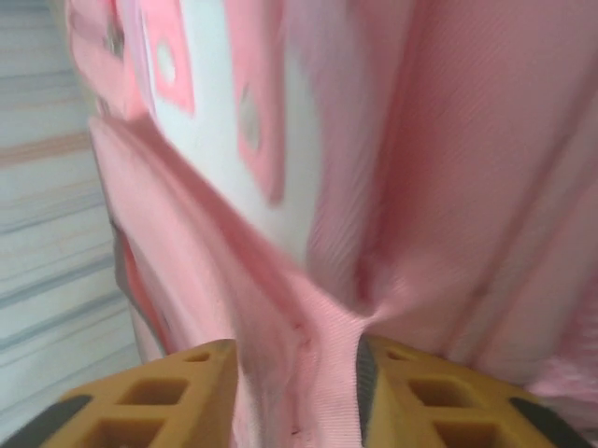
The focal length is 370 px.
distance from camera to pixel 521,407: 0.060 m.
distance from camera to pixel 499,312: 0.072 m.
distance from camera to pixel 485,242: 0.070 m.
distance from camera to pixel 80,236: 0.665 m.
